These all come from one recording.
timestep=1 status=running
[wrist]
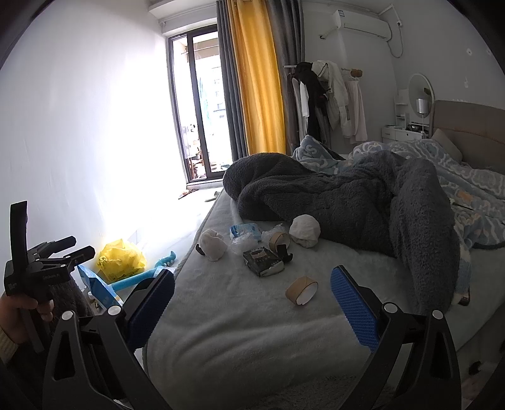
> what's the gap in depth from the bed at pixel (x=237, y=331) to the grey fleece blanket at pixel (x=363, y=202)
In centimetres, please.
16.3
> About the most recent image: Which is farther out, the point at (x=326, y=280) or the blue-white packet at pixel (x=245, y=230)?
blue-white packet at pixel (x=245, y=230)
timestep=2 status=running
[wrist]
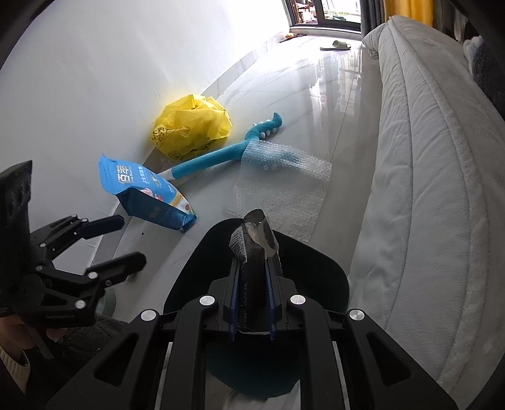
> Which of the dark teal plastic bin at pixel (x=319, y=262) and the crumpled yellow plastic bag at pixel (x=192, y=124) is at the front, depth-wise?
dark teal plastic bin
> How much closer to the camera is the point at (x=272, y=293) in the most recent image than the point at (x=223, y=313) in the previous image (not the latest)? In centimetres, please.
18.5
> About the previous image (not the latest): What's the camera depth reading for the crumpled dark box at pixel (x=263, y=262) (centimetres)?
35.5
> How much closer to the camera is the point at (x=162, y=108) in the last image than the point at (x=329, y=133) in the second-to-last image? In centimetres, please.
124.1
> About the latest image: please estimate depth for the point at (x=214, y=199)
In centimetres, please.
66.2
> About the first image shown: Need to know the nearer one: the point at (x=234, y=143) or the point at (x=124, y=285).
point at (x=124, y=285)
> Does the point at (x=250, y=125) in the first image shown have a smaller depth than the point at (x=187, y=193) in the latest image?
No
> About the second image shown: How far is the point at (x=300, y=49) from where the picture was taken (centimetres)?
103.8
